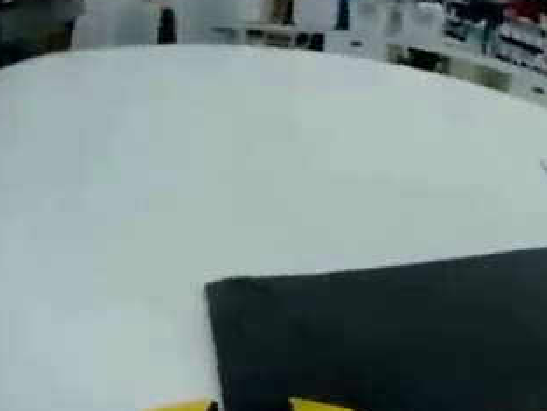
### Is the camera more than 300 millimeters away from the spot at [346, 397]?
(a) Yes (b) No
b

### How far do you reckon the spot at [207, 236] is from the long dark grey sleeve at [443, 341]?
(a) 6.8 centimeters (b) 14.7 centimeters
b

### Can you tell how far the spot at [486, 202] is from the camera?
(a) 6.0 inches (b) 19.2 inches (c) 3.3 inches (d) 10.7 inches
d

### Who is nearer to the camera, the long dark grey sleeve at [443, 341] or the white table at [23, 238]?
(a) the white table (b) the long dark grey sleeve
b

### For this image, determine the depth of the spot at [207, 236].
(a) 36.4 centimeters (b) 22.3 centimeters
b

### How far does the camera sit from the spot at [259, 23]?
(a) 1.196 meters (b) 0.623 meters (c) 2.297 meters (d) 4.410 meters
c

